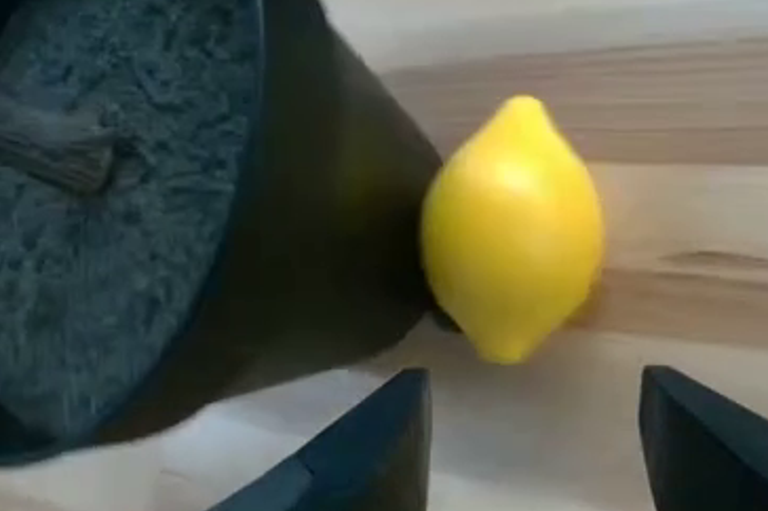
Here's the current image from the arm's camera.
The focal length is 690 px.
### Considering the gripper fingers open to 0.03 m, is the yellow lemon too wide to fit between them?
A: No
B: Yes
B

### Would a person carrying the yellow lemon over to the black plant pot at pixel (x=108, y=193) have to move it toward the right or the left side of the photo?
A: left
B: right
A

